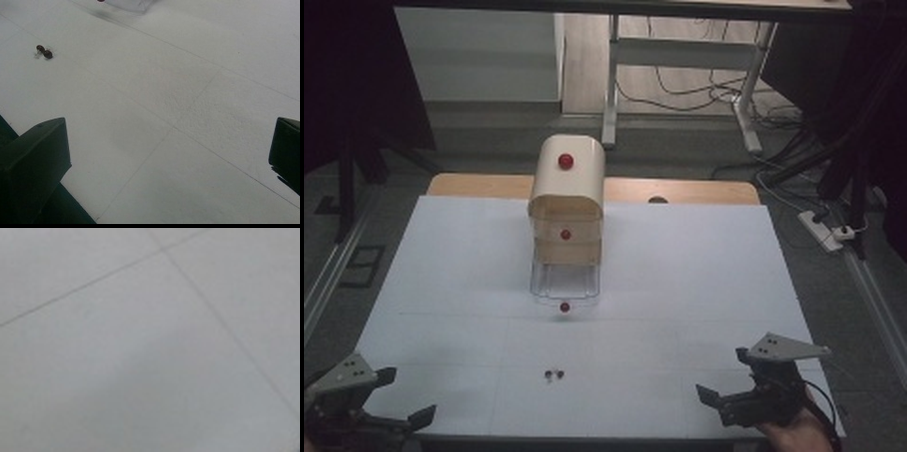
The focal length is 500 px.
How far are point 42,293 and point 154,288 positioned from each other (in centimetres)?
4.8

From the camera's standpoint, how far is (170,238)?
233mm

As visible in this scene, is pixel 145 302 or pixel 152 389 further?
pixel 145 302

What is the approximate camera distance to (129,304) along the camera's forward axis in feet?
0.688

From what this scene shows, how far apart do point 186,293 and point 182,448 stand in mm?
71

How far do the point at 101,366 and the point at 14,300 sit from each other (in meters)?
0.044

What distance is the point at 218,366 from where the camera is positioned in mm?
204

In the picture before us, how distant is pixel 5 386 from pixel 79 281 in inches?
2.23

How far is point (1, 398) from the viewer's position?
176mm

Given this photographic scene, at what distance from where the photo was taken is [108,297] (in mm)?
209

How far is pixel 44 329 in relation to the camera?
0.639 ft

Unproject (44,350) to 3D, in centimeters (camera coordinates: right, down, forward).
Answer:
(-4.1, 0.4, 19.0)

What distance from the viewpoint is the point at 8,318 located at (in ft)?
0.636

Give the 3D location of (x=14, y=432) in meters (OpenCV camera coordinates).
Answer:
(-0.048, 0.033, 0.171)

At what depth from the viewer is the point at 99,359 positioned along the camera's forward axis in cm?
19.3

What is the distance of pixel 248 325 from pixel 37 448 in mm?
105

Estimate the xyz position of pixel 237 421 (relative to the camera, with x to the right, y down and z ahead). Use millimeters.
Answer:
(34, 32, 193)

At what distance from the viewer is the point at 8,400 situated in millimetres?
176

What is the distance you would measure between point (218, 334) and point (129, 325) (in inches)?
1.51
